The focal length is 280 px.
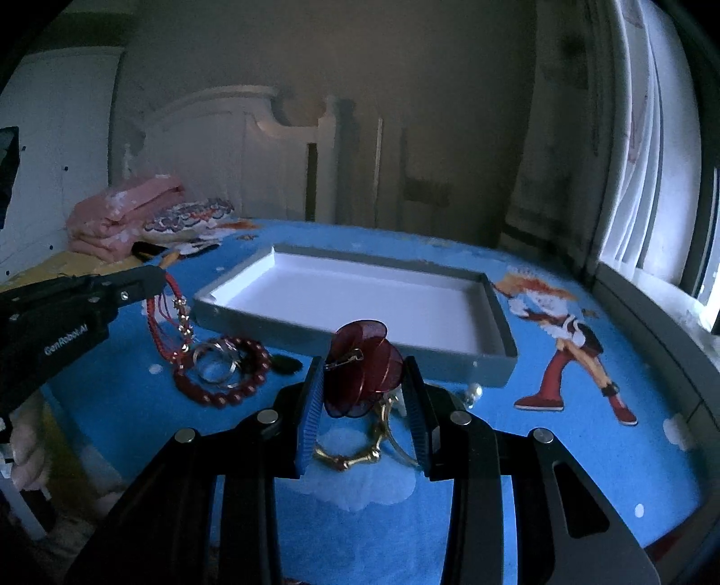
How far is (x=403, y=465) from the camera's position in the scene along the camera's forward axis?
0.143 m

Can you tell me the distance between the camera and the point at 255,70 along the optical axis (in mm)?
860

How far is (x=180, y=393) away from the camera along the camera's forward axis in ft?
0.559

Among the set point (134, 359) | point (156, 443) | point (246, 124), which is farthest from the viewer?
point (246, 124)

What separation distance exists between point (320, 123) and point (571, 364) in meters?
1.037

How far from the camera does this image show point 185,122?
974mm

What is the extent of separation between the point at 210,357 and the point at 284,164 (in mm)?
1010

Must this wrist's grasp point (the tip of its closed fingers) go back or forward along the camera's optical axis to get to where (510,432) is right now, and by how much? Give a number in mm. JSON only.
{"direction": "forward", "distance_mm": 33}

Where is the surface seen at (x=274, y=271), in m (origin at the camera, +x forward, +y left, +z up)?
(0.368, 0.121, 0.036)

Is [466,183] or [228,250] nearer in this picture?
[228,250]

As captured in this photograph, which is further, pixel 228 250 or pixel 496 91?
pixel 496 91

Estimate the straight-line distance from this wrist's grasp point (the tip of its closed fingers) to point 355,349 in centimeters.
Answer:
2.3

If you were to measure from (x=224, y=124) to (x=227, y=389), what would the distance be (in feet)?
4.155

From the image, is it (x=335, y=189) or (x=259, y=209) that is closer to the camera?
(x=335, y=189)

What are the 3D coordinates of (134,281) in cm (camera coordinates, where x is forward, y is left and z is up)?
(12.4, 13.6, 1.0)

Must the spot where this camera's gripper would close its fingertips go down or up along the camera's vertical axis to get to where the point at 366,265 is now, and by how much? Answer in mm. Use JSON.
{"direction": "up", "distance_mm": 78}

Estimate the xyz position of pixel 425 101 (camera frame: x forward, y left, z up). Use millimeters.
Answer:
(814, -233, 720)

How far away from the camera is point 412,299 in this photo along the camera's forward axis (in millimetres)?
321

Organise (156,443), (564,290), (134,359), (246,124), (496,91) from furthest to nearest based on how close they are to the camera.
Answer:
(246,124), (496,91), (564,290), (134,359), (156,443)

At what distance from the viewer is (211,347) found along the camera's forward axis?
203mm

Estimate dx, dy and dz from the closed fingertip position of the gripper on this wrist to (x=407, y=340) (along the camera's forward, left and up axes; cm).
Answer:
(12.3, -4.0, -0.4)

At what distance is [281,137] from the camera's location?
0.954m

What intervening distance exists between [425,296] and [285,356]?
0.183 m

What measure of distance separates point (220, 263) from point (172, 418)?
29.7cm

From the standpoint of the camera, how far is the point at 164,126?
0.996m

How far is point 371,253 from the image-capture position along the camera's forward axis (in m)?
0.464

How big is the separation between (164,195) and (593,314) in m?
1.565
